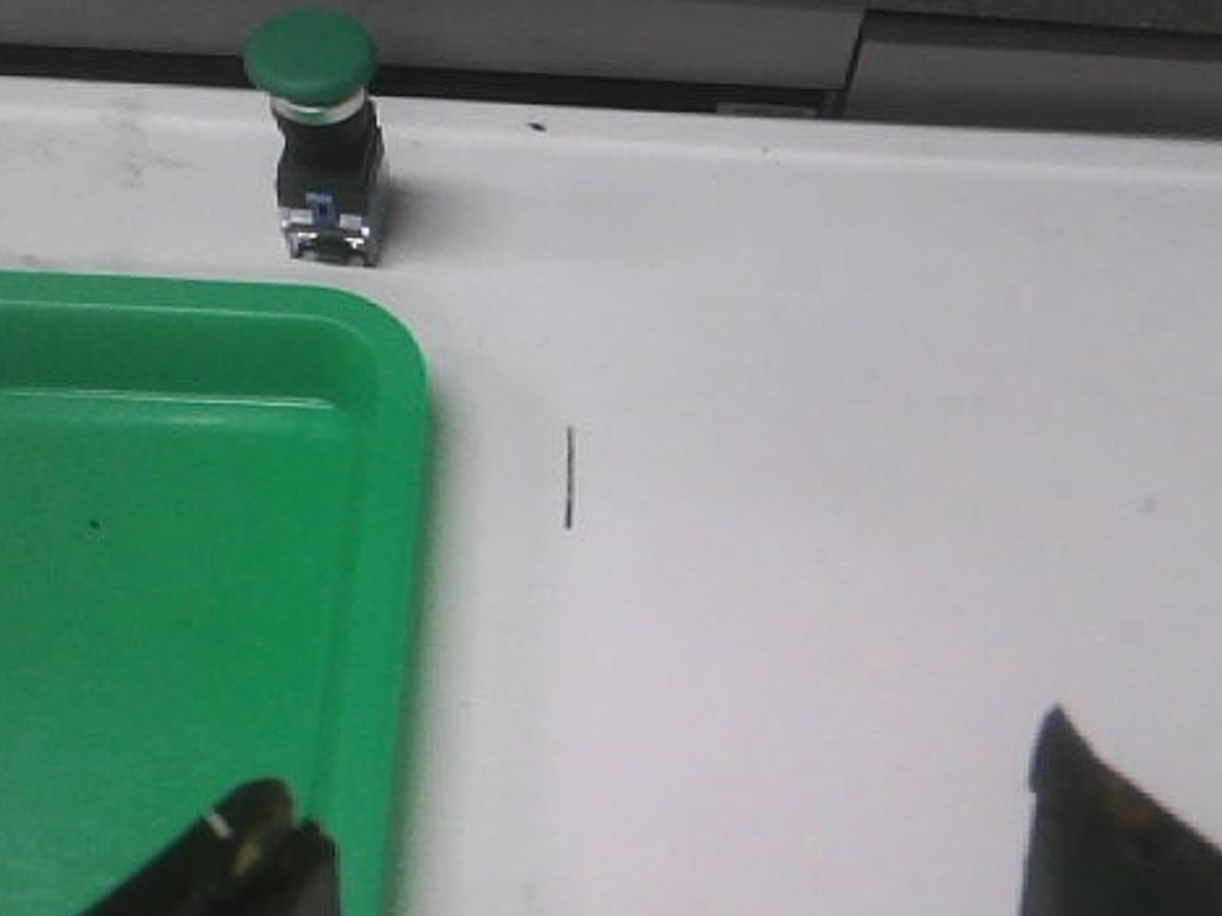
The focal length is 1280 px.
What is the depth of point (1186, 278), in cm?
47.0
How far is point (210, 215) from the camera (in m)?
0.442
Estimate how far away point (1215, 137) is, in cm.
51.7
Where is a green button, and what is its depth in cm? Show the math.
Position in the image: (307, 56)
Edge pixels: (244, 57), (375, 57)
Span in the image = 375 - 244 = 131 px
Physical span ≈ 3.7 cm
Distance = focal length × physical span / span in the image = 1280 × 3.7 / 131 = 36.2 cm
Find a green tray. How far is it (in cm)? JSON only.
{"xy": [116, 503], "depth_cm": 37.7}
